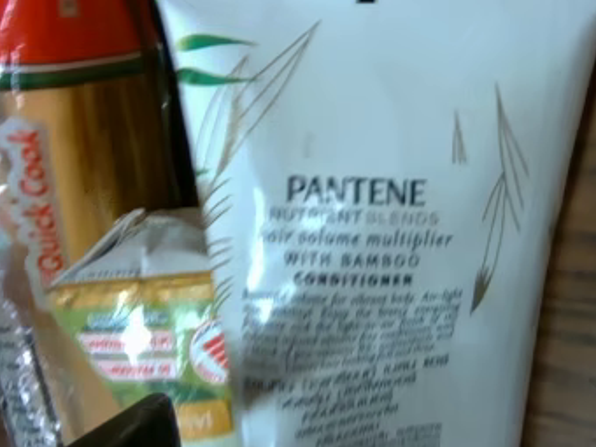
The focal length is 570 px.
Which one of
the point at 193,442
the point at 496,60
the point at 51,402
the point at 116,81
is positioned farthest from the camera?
the point at 51,402

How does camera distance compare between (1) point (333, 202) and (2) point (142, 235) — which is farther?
(2) point (142, 235)

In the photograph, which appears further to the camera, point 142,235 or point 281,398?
point 142,235

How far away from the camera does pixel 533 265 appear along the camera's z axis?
9.5 centimetres

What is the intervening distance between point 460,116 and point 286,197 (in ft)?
0.10

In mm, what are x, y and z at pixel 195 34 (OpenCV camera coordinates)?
(-16, -30, 95)

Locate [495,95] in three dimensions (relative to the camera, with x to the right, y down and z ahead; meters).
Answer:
(0.031, -0.020, 0.085)

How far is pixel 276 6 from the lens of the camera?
3.49 inches

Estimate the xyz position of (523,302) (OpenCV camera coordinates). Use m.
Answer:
(0.040, 0.014, 0.097)

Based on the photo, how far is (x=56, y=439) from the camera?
180 mm

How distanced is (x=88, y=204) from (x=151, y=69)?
0.04 metres

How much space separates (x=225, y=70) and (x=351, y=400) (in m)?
0.06

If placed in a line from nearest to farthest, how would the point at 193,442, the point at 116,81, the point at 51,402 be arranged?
the point at 193,442, the point at 116,81, the point at 51,402

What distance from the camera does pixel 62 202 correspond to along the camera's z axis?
0.505ft

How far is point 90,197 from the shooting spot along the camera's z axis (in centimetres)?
15.6

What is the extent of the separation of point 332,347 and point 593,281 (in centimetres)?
5.0

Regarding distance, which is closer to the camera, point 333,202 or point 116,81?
point 333,202

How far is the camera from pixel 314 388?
3.87 inches

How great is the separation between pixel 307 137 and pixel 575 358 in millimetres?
68

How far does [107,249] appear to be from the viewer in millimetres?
130

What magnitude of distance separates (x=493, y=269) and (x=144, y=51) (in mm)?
111

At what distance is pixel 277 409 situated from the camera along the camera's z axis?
3.95 inches

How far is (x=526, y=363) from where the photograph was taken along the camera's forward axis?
104 millimetres
